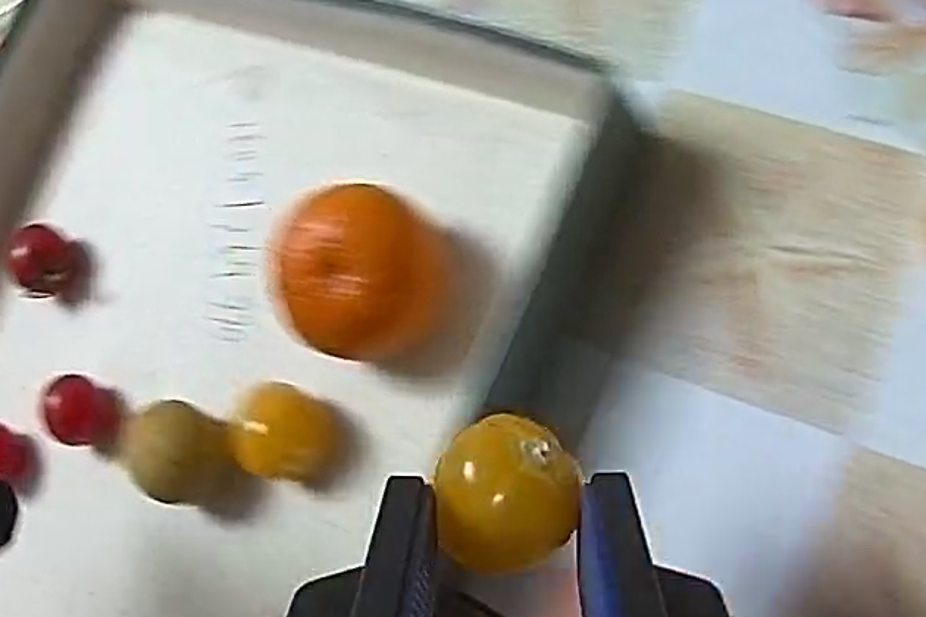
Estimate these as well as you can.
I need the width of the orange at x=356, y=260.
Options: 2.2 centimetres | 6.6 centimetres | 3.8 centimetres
3.8 centimetres
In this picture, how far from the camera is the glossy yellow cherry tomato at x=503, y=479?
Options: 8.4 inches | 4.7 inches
4.7 inches
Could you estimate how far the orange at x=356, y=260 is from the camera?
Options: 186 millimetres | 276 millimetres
186 millimetres
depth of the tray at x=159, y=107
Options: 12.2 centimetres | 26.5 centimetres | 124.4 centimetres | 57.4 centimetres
26.5 centimetres
